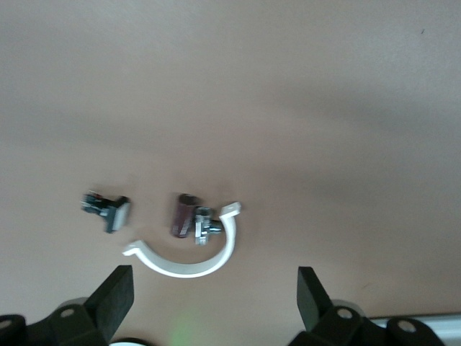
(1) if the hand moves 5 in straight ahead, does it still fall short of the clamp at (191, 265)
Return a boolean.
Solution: True
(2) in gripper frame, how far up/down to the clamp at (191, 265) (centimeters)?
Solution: Move 11.2 cm down.
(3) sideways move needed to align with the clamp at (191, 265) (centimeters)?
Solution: It's 5.9 cm left.
